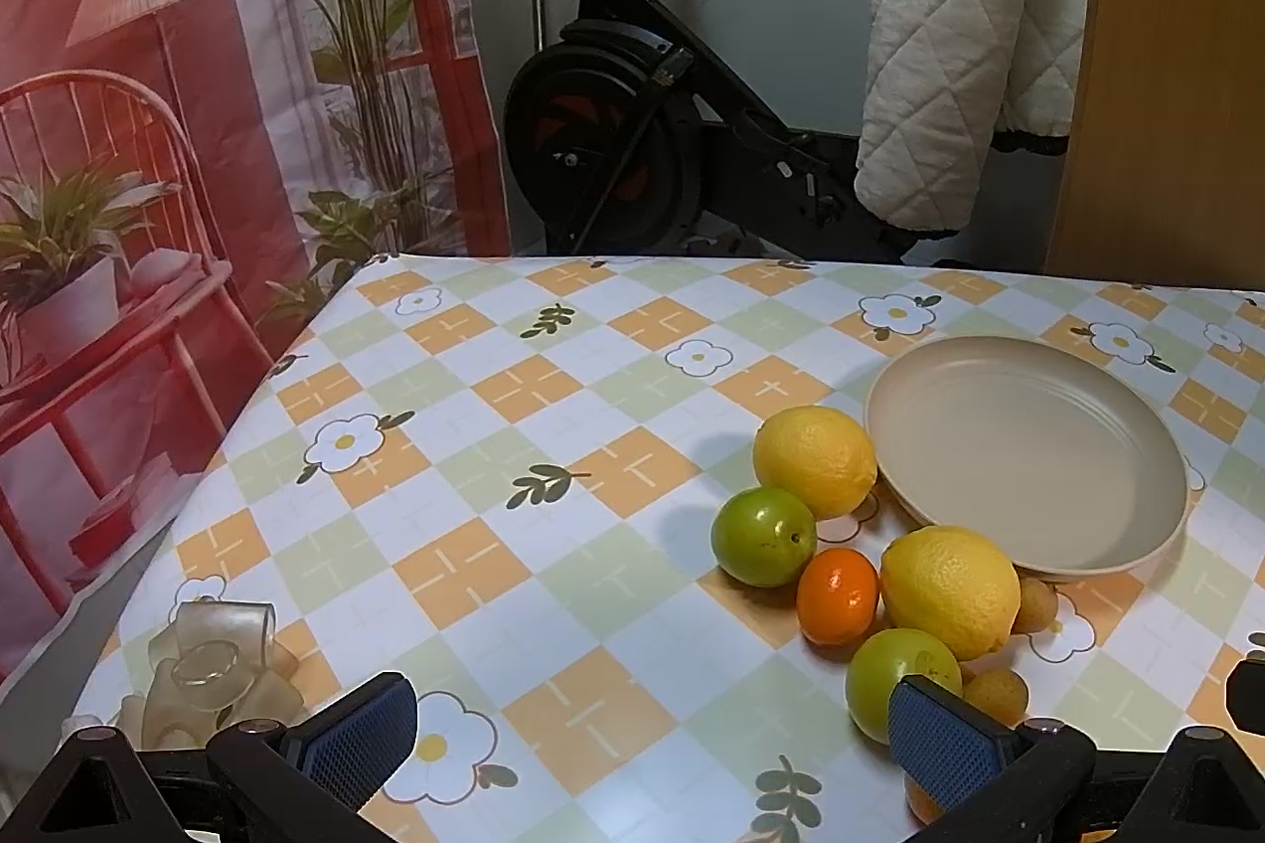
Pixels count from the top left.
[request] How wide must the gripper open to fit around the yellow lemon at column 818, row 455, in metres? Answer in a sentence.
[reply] The real width of the yellow lemon at column 818, row 455 is roughly 0.061 metres.
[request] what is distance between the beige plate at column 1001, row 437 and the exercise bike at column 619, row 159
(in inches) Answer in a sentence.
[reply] The actual distance between the beige plate at column 1001, row 437 and the exercise bike at column 619, row 159 is close to 42.4 inches.
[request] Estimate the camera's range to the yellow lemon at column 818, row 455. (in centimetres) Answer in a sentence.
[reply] The estimated depth of the yellow lemon at column 818, row 455 from the camera is 34.0 centimetres.
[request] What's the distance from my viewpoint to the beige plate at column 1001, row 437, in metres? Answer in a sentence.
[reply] Along the camera's viewing axis, the beige plate at column 1001, row 437 is 0.399 metres out.
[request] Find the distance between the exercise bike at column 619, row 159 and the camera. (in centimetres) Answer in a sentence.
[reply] In this image, the depth of the exercise bike at column 619, row 159 is roughly 125.8 centimetres.
